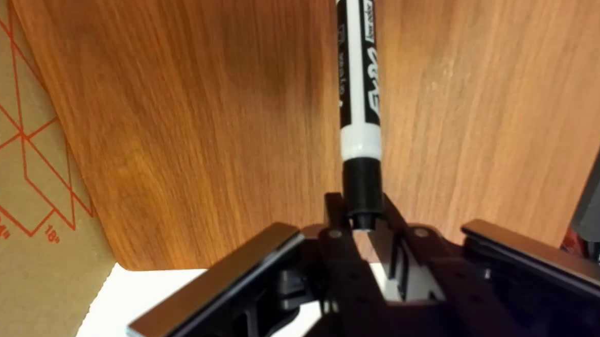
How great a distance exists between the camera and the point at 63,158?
0.247m

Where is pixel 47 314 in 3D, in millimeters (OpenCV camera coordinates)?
(-154, 89, 225)

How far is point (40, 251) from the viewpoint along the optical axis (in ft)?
0.730

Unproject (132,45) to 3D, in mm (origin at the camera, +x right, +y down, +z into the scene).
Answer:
(-95, -70, 214)

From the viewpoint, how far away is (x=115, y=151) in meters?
0.247

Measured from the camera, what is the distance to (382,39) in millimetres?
210

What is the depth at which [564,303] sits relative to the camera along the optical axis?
0.104m

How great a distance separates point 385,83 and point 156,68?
0.135 m

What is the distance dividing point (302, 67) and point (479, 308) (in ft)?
0.547

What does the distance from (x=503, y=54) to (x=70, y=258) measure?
0.298 m

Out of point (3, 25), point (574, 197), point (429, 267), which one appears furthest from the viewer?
point (574, 197)

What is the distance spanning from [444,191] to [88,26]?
242 millimetres

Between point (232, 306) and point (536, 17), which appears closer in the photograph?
point (232, 306)

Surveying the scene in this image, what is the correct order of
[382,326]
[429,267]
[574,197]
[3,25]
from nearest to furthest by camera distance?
[382,326], [429,267], [3,25], [574,197]

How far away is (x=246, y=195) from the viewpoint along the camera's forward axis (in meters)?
0.263

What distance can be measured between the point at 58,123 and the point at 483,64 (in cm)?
26.4

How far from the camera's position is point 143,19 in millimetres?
207

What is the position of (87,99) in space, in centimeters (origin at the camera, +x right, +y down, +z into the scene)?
(-13.0, -4.2, 23.0)

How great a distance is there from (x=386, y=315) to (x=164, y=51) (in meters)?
0.193

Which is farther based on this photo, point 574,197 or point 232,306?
point 574,197

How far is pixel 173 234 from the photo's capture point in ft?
0.921

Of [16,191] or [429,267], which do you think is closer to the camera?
[429,267]

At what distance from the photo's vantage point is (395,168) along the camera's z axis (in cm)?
25.0
